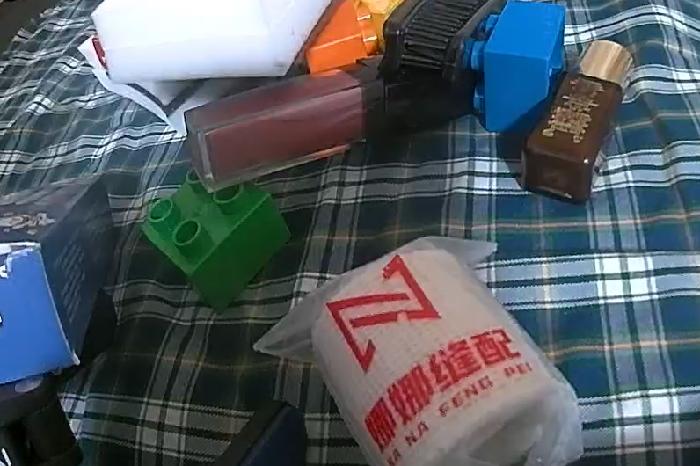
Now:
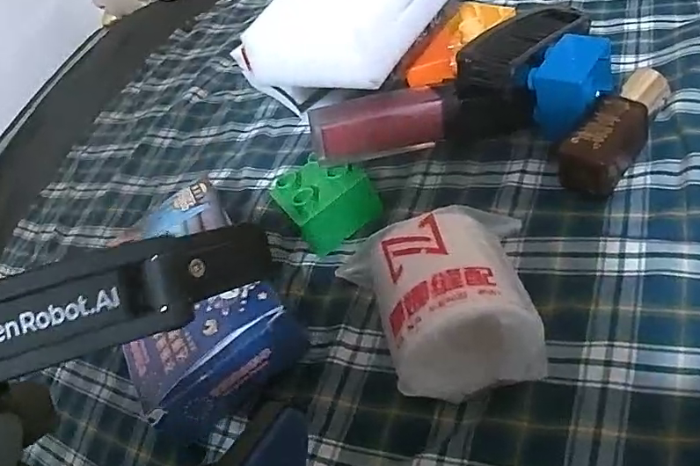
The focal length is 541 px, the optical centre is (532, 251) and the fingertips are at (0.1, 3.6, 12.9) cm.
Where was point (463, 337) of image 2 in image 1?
[488, 439]
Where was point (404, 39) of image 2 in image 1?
[313, 7]
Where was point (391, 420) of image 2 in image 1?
out of view
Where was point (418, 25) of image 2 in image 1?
out of view
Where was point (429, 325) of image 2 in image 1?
[442, 434]
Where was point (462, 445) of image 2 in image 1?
out of view
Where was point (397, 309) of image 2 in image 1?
[379, 409]
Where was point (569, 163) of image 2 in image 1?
[539, 161]
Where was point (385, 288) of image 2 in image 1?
[346, 374]
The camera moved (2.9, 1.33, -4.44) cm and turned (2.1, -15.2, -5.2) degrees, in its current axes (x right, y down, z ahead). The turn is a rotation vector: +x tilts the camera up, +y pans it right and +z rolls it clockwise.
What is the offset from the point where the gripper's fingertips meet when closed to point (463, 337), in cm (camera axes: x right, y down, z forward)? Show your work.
In image 1: (488, 439)
Lens distortion: small
Without the rotation = (488, 439) rotated by (-2.1, 15.2, 5.2) degrees = (615, 465)
Shift in x = 615 − 463 = 152 px
Pixels from centre = 615 − 532 = 83 px
Depth = (focal length × move right − pixels from centre × move ahead) ÷ shift = (541 × 2.9 − 83 × (-4.44)) ÷ 152 = (1568.9 − (-368.52)) ÷ 152 = 1937.42 ÷ 152 = 12.7 cm
Right of the camera = (x − centre x) × depth ÷ focal length = (463 − 532) × 12.7 ÷ 541 = -1.6 cm
Down from the camera = (y − centre y) × depth ÷ focal length = (337 − 251) × 12.7 ÷ 541 = 2.0 cm
From the fingertips = (right, down, depth) − fingertips = (-1.6, 2.0, 12.7) − (0.1, 3.6, 12.9) = (-1.7, -1.6, -0.2) cm
Between the fingers? maybe
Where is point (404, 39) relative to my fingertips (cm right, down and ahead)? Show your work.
In image 1: (313, 7)
Lens distortion: too large to triangulate
Depth by eye ≈ 17.6 cm
Right of the camera ≈ -4.5 cm
Down from the camera ≈ -7.5 cm
From the fingertips = (right, down, depth) − fingertips = (-4.5, -7.5, 17.6) − (0.1, 3.6, 12.9) = (-4.6, -11.1, 4.7) cm
Between the fingers? no
